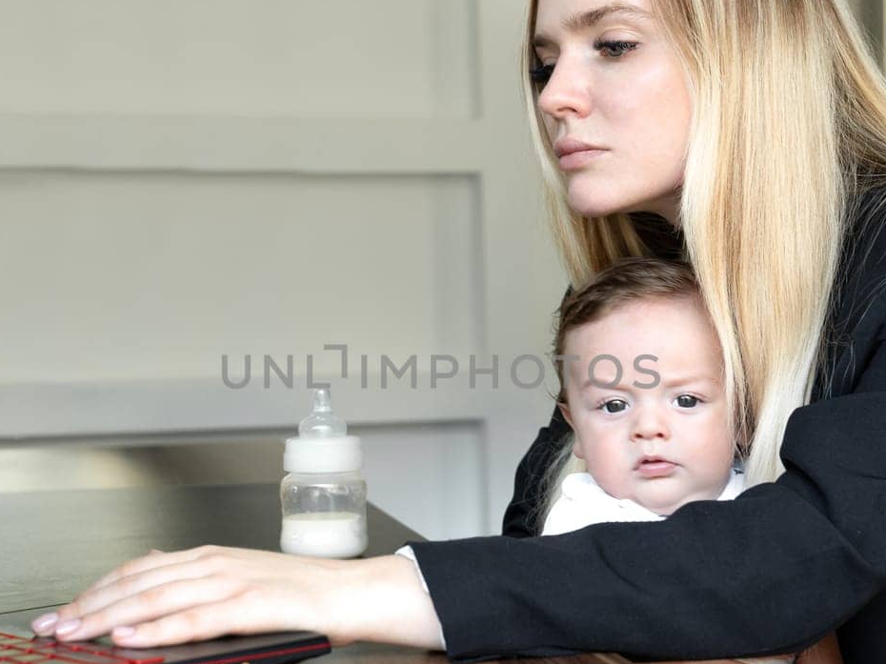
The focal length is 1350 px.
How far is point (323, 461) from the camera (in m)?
1.166
